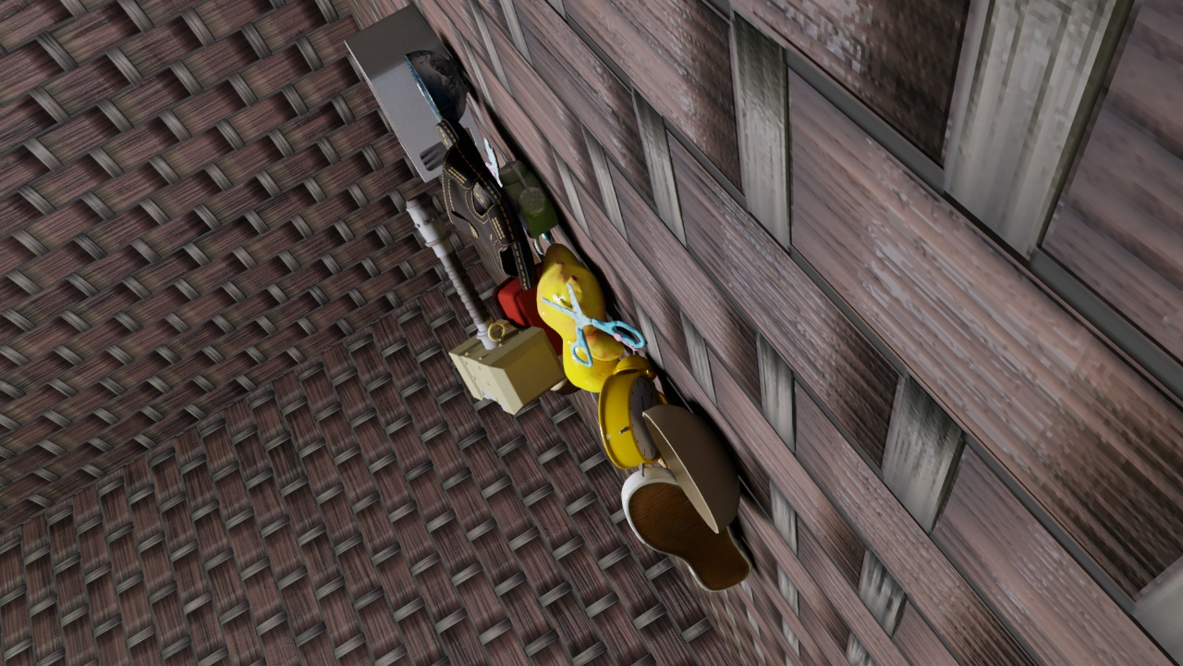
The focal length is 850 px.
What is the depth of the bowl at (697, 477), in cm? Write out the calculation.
Edges: (657, 405), (734, 519)
Actual size across the line of sight ≈ 14.9 cm
Apparent size = √((734 − 657)² + (519 − 405)²) = 138 px
Distance from the camera = focal length × actual size ÷ apparent size = 850 × 14.9 ÷ 138 = 91.8 cm
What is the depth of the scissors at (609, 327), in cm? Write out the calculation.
Edges: (541, 298), (645, 343)
Actual size across the line of sight ≈ 13.6 cm
Apparent size = √((645 − 541)² + (343 − 298)²) = 113 px
Distance from the camera = focal length × actual size ÷ apparent size = 850 × 13.6 ÷ 113 = 102.3 cm
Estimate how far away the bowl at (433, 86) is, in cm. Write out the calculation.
Edges: (422, 49), (459, 121)
Actual size across the line of sight ≈ 11.1 cm
Apparent size = √((459 − 422)² + (121 − 49)²) = 81 px
Distance from the camera = focal length × actual size ÷ apparent size = 850 × 11.1 ÷ 81 = 116.5 cm
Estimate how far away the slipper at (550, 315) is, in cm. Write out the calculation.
Edges: (553, 243), (555, 391)
Actual size across the line of sight ≈ 26.5 cm
Apparent size = √((555 − 553)² + (391 − 243)²) = 148 px
Distance from the camera = focal length × actual size ÷ apparent size = 850 × 26.5 ÷ 148 = 152.2 cm
